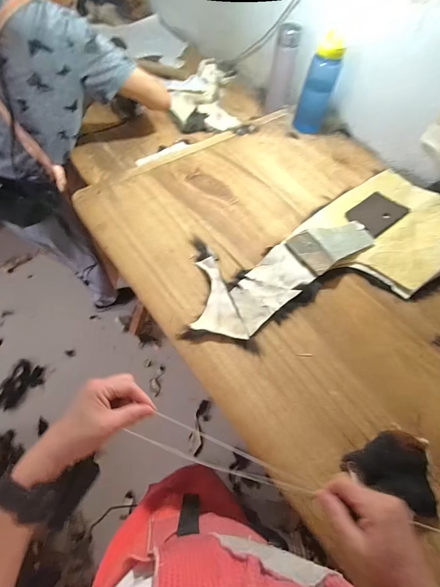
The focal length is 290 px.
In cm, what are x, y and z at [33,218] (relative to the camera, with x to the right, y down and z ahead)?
(-55.5, -22.4, 86.3)

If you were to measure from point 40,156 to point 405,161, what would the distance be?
959 mm

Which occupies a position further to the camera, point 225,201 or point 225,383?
point 225,201

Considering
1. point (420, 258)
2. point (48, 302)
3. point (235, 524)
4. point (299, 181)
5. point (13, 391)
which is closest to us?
point (235, 524)

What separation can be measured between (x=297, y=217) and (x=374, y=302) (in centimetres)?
25.8

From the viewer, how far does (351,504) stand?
0.324 m

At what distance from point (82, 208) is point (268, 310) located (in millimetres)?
467

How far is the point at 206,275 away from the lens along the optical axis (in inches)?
23.02

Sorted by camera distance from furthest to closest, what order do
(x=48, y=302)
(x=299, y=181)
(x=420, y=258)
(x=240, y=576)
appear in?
(x=48, y=302)
(x=299, y=181)
(x=420, y=258)
(x=240, y=576)

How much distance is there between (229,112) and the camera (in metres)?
0.928

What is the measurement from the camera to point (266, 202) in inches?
27.89

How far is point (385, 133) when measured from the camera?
779mm

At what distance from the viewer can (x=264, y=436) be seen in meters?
0.453

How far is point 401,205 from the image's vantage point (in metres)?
0.719

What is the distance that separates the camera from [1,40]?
583 mm

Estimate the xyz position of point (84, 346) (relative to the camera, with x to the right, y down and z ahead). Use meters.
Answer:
(-0.720, 0.282, 1.544)

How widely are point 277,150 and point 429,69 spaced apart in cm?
35.9

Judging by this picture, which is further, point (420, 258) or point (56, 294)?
point (56, 294)

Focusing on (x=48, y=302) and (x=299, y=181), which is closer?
(x=299, y=181)

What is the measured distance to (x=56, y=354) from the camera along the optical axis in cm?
150.6

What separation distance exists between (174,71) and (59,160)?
58.5 centimetres

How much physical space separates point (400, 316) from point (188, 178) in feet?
1.889

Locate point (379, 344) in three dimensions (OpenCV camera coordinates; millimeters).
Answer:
(304, 97, 552)
